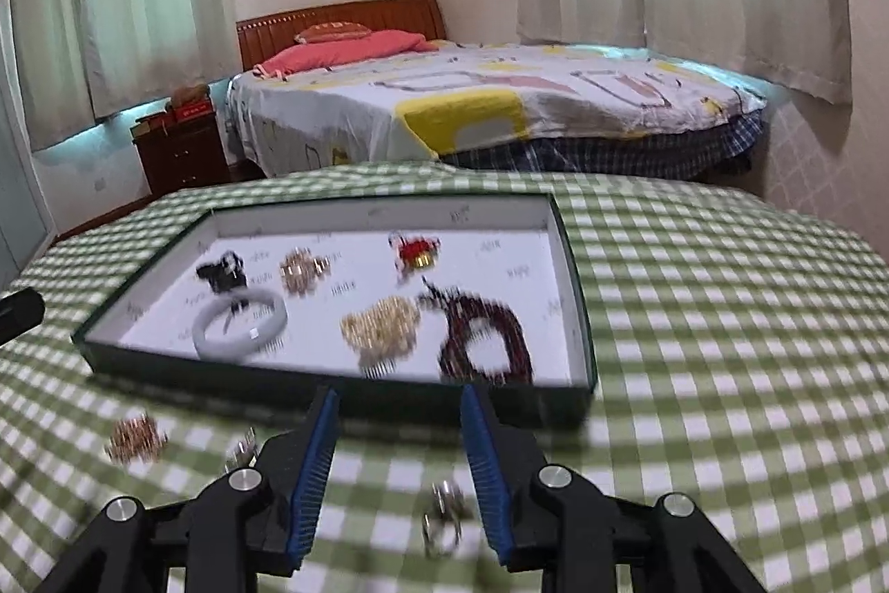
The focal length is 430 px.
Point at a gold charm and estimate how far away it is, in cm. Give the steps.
Position in the image: (381, 333)
Edges: (353, 347), (420, 316)
Size in the image = sqrt((420 - 353)^2 + (347 - 316)^2) = 74 px
Physical size: about 4.4 cm
Distance = focal length * physical size / size in the image = 430 * 4.4 / 74 = 25.6 cm
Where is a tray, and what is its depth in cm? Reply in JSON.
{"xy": [504, 246], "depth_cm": 32.6}
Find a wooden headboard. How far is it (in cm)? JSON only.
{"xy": [262, 36], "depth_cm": 207.0}
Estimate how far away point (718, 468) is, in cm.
14.3
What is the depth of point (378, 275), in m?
0.314
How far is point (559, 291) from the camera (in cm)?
26.3
